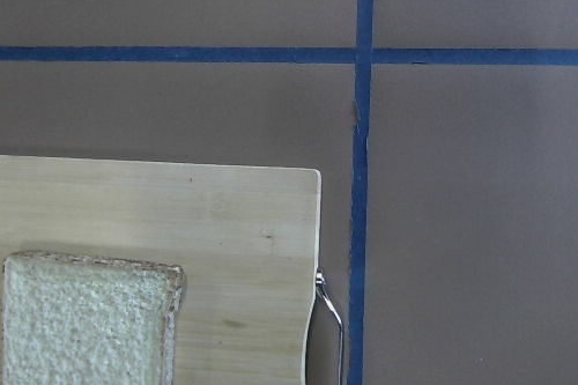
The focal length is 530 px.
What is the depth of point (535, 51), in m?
0.34
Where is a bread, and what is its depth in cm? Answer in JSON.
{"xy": [89, 321], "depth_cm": 33.2}
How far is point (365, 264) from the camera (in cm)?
34.6
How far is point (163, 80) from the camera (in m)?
0.36
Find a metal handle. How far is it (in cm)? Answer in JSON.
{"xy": [320, 283], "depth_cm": 33.8}
